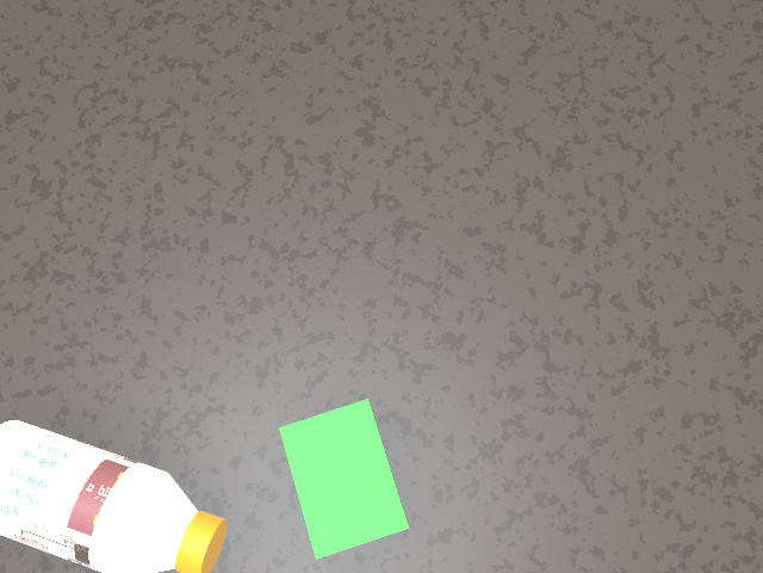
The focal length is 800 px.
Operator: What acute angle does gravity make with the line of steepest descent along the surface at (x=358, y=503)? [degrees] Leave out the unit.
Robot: 90
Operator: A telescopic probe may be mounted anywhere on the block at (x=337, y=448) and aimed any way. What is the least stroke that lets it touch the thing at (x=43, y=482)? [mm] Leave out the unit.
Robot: 38
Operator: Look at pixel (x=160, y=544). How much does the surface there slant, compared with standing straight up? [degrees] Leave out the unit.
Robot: 57
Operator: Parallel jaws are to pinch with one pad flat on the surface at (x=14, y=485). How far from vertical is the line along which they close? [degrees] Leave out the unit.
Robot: 0
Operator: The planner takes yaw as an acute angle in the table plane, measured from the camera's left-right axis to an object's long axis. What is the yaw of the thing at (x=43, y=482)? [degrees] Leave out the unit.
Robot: 18
